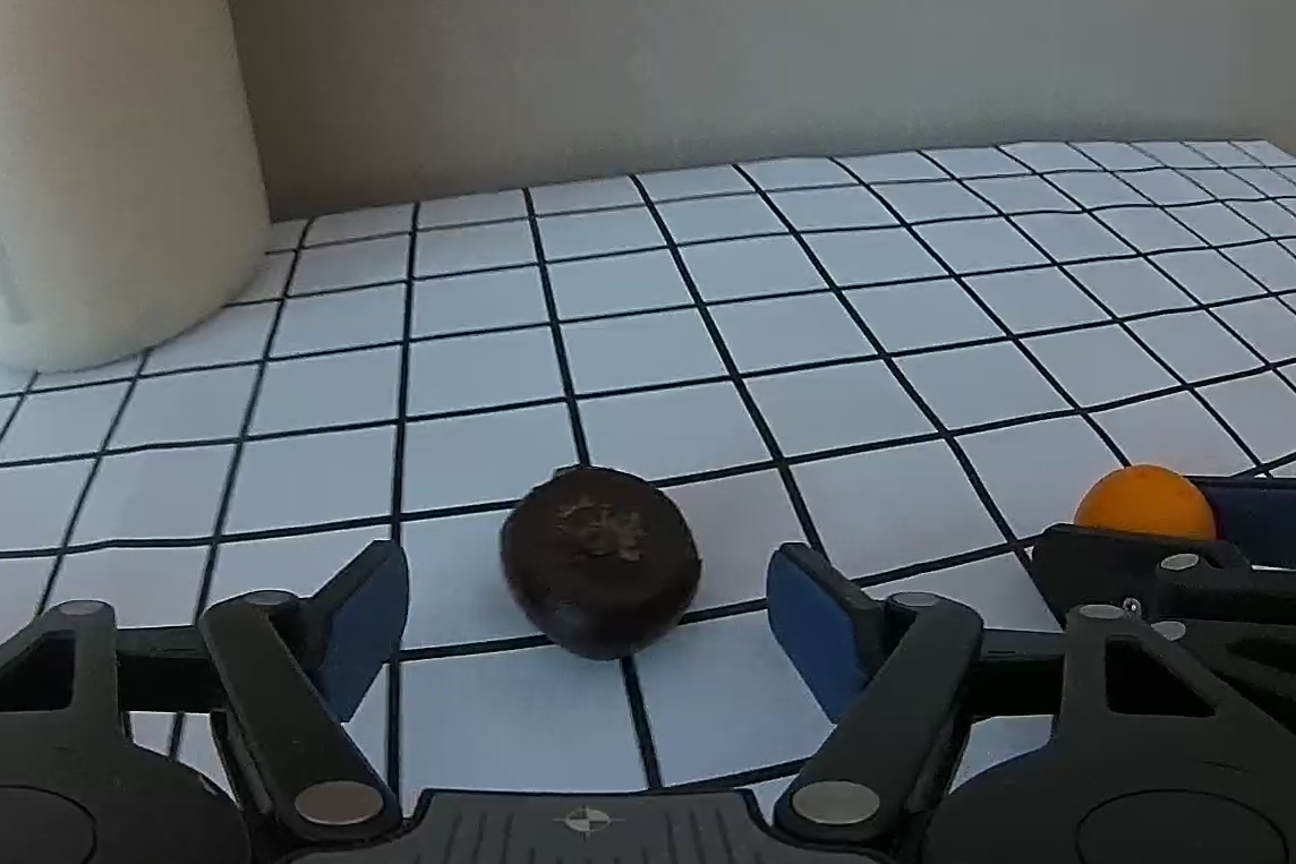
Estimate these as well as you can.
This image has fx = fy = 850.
**Question:** Which way could the small orange @ (x=1140, y=501) slide in the image and risk hitting the dark round fruit @ (x=598, y=556), left or right?
**Answer:** left

**Question:** Explaining to a person looking back at the camera: is the small orange @ (x=1140, y=501) on their right or left relative to the dark round fruit @ (x=598, y=556)?
**Answer:** left

